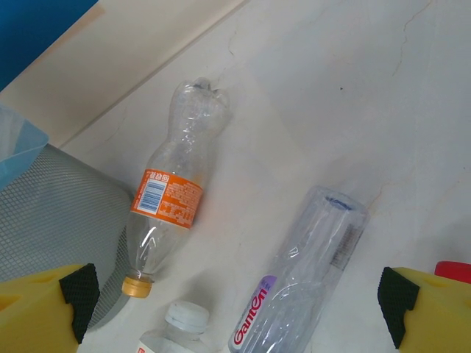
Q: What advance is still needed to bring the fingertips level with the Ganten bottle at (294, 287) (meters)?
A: Roughly 0.091 meters.
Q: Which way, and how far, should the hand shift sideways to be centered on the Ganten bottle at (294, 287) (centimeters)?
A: Best guess: 4.4 centimeters right.
